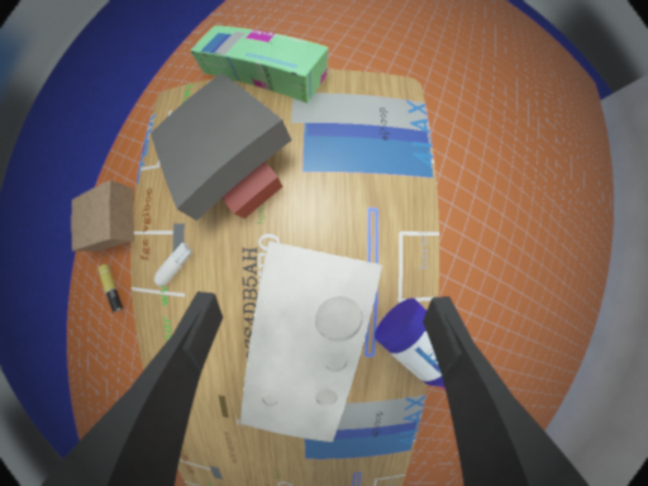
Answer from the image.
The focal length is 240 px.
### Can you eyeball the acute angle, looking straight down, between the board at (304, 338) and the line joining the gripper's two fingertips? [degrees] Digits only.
79

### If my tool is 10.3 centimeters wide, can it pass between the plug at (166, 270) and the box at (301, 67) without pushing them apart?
yes

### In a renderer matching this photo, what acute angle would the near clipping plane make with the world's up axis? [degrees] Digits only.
88

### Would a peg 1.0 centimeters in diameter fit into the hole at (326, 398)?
yes

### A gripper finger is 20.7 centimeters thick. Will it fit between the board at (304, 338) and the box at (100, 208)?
no

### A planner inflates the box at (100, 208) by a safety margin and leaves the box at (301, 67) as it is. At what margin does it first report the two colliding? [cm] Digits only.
14.5

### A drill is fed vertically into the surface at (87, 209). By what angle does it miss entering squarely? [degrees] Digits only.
0

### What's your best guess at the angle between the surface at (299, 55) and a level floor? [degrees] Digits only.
0

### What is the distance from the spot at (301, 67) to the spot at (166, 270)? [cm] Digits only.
20.1

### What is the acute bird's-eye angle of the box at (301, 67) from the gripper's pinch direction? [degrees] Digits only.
25

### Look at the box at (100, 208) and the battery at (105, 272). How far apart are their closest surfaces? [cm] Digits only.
1.7

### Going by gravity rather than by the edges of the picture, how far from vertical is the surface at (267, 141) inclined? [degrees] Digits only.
18

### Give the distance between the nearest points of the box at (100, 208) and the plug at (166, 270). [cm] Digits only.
4.6

